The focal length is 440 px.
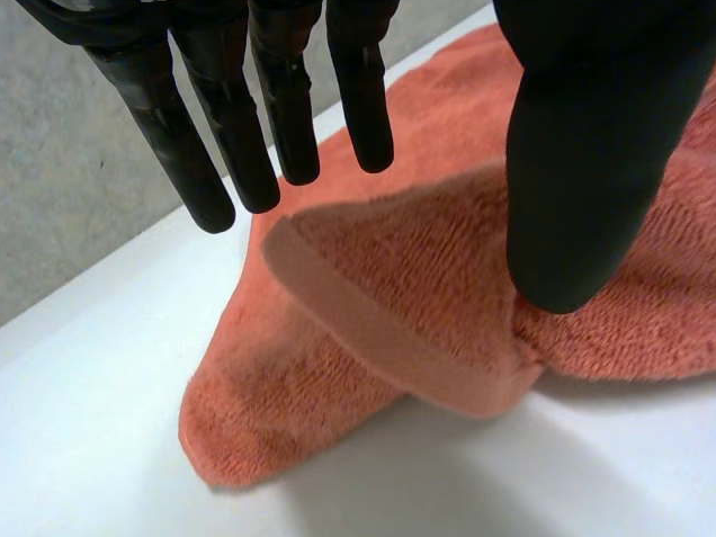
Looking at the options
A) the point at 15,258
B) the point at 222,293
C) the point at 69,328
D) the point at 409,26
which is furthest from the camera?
the point at 409,26

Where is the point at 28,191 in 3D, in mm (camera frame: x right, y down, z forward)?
(-406, -95, 542)

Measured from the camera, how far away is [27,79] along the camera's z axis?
20.17 inches

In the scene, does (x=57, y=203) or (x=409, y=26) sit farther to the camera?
(x=409, y=26)

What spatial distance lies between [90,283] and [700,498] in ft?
1.936

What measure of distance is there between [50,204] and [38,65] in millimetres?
162

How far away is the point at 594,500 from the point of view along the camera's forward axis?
6.35 inches

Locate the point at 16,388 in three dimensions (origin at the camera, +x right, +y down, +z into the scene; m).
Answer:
(-0.300, 0.106, 0.385)

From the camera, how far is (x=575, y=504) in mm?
162

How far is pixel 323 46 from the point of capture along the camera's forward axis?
0.675 m

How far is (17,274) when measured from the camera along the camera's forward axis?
56.0cm

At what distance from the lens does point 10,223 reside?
54.2cm

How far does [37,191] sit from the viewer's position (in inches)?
21.53

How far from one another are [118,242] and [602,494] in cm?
62.6

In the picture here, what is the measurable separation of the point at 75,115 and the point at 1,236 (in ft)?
0.577

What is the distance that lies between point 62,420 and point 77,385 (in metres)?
0.036

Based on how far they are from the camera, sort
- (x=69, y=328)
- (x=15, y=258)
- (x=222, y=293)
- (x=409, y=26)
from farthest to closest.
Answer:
(x=409, y=26), (x=15, y=258), (x=69, y=328), (x=222, y=293)

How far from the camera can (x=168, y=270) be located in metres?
0.440

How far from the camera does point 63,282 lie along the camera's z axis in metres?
0.587

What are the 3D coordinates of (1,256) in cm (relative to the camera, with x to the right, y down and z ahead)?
(-44.4, -1.5, 54.7)

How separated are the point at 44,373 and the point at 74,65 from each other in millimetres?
373

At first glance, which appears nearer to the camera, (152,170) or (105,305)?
(105,305)
